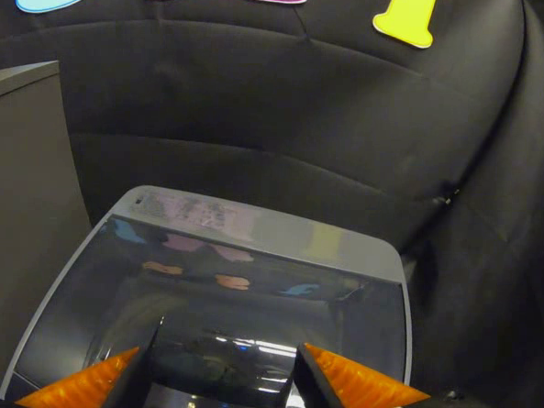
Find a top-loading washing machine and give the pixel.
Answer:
[264,231]

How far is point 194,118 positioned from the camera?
2.292ft

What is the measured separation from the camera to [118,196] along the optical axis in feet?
2.81

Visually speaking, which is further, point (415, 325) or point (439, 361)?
point (415, 325)

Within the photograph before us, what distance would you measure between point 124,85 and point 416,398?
80.7 centimetres

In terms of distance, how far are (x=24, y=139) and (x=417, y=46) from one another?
76.0cm

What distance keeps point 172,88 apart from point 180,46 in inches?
4.87

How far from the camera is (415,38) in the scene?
21.11 inches

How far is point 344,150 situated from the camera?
746 millimetres

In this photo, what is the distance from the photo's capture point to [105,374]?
0.09m

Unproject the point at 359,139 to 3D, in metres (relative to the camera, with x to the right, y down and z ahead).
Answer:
(0.222, -0.186, 0.722)

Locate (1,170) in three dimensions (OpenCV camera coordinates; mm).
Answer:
(-214, -39, 168)

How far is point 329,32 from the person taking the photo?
0.55 m

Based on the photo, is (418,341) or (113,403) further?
(418,341)

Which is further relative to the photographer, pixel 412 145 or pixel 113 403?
pixel 412 145

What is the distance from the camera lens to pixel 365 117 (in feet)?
2.24

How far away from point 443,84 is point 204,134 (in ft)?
2.08

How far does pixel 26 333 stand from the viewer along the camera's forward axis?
0.595 ft
